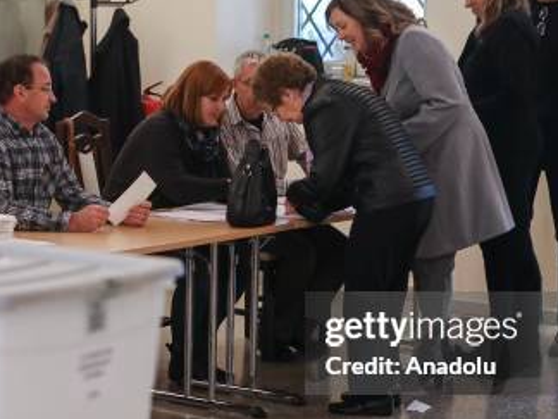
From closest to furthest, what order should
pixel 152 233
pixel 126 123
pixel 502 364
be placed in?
pixel 152 233
pixel 502 364
pixel 126 123

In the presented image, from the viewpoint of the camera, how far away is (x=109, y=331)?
178 centimetres

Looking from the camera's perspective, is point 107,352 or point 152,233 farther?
point 152,233

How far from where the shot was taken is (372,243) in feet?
16.9

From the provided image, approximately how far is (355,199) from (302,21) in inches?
122

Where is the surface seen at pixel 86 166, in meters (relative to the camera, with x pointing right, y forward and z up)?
(-0.72, 5.88, 0.16)

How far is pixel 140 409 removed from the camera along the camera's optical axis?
1.88m

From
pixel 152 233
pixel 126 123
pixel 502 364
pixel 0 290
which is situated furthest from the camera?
pixel 126 123

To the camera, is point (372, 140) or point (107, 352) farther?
point (372, 140)

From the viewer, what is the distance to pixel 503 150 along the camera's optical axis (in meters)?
6.02

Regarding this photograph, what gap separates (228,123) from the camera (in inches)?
233

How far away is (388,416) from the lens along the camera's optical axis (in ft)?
17.8

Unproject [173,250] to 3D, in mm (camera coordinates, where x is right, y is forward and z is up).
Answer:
(-351, 5211, -137)

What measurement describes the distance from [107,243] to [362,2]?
4.27 feet

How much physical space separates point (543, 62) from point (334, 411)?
179cm

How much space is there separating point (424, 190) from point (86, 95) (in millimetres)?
3035

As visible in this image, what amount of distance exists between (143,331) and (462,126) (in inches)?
147

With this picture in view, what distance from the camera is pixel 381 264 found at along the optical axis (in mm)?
5194

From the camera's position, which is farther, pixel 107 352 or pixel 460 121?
pixel 460 121

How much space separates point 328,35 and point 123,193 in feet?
9.94

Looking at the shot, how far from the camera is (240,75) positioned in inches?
234

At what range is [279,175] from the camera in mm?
6094

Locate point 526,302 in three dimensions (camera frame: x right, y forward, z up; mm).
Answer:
(933, 6000, -352)
